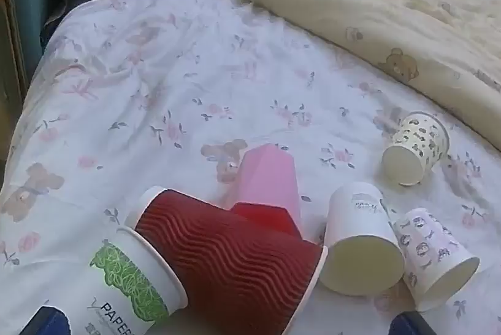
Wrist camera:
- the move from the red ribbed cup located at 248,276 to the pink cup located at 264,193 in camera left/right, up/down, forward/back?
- right by 1.6 centimetres, then up by 5.2 centimetres, then forward by 6.4 centimetres
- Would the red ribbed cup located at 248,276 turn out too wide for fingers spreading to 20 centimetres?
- nope
